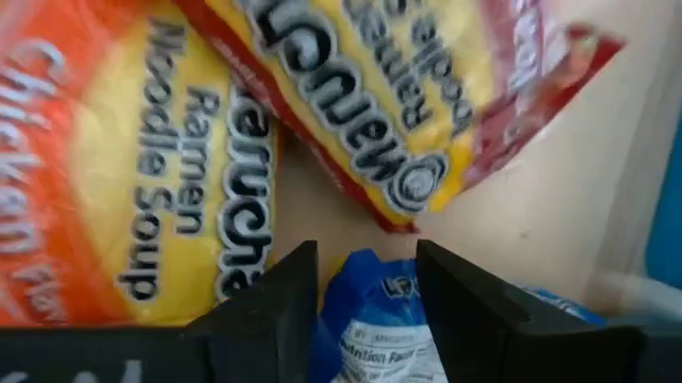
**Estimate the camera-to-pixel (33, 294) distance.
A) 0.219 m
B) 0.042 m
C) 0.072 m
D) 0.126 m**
C

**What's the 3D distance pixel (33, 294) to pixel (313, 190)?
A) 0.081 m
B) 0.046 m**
A

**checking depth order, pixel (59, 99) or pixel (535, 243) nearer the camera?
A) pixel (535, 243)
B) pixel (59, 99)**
B

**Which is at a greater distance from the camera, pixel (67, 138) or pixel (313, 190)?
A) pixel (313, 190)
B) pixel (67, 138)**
A

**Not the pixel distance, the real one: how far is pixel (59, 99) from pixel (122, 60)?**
0.016 m

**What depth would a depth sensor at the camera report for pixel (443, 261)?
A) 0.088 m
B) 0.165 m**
A

